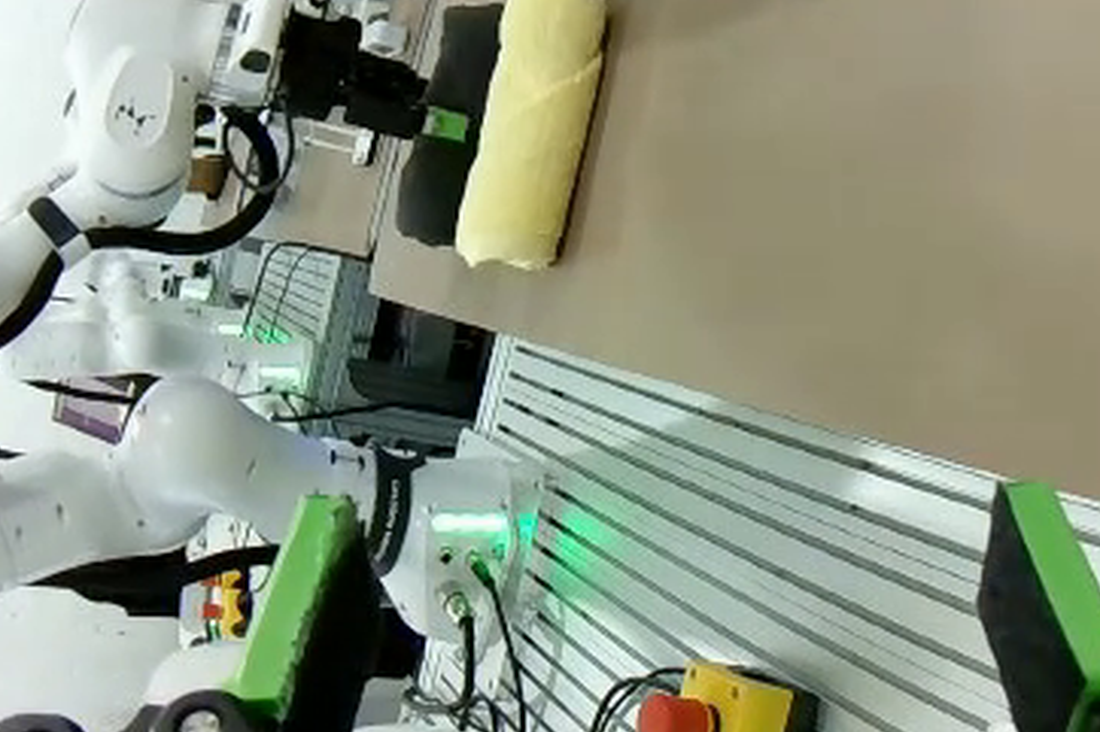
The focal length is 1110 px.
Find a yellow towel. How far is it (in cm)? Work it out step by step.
Pixel: (518, 195)
Edge pixels: (484, 114), (585, 136)
Span in the image = sqrt((585 - 484)^2 + (136 - 114)^2) = 103 px
True span ≈ 7.6 cm
Distance from the camera = focal length * true span / span in the image = 1110 * 7.6 / 103 = 81.9 cm
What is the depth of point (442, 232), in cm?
91.9
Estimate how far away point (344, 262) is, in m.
2.078
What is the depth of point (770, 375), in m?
0.559
